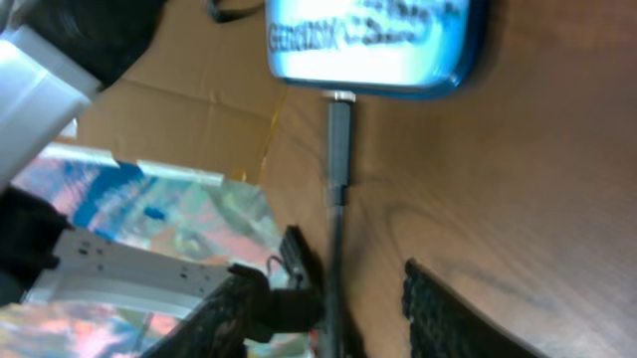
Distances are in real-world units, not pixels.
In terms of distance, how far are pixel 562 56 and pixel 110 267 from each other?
45.6 centimetres

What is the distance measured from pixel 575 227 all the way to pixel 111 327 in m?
1.26

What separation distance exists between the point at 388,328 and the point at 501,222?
186 mm

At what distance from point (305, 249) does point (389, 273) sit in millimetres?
232

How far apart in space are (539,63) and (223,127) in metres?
0.76

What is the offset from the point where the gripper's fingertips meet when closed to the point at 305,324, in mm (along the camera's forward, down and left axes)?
(347, 167, 14)

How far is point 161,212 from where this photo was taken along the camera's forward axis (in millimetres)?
956

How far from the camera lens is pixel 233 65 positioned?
2.676 feet

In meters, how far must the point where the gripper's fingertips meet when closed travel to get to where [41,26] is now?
0.22

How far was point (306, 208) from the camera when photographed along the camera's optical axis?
63.6cm

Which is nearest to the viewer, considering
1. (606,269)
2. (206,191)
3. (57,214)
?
(606,269)

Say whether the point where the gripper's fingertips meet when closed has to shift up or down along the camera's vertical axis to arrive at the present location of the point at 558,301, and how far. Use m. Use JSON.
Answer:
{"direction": "down", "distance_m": 0.053}

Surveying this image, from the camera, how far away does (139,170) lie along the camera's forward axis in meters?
0.90

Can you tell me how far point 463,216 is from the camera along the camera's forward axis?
1.012ft

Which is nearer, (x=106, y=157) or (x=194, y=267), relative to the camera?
(x=194, y=267)

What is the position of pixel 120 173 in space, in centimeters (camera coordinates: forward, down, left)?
(88.2, -1.1, 53.5)

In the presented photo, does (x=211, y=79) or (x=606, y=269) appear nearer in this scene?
(x=606, y=269)

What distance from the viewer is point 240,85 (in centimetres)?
84.2

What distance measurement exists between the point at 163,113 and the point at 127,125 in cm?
9.2

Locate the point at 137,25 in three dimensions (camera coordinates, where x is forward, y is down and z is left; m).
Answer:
(0.193, -0.092, 0.107)

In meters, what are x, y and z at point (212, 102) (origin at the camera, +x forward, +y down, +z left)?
(0.844, -0.196, 0.270)

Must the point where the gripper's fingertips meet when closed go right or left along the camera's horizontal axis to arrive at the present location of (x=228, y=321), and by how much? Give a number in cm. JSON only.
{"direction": "left", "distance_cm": 2.1}

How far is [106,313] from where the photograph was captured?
3.324ft

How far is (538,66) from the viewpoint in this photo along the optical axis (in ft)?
0.88

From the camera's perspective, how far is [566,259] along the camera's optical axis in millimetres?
225

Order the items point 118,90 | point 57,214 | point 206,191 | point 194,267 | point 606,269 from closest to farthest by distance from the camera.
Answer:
1. point 606,269
2. point 57,214
3. point 194,267
4. point 118,90
5. point 206,191

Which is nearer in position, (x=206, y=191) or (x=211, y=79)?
(x=211, y=79)
